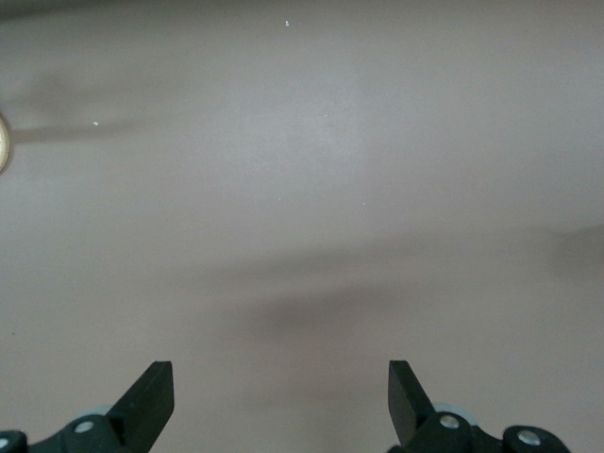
The camera sees the surface at (x=36, y=314) at a depth of 0.61 metres.
The depth of the surface at (x=204, y=160) is 0.56 metres.
The z-distance from the camera to the surface at (x=533, y=332) is 0.59 metres.
The depth of the surface at (x=78, y=434) is 0.10 metres.
The photo places the surface at (x=546, y=55) at a depth of 0.53 metres.
Along the camera's viewing axis, the surface at (x=588, y=275) is 0.58 metres out.
The distance of the surface at (x=546, y=55) from the surface at (x=533, y=332) is about 0.43 metres.
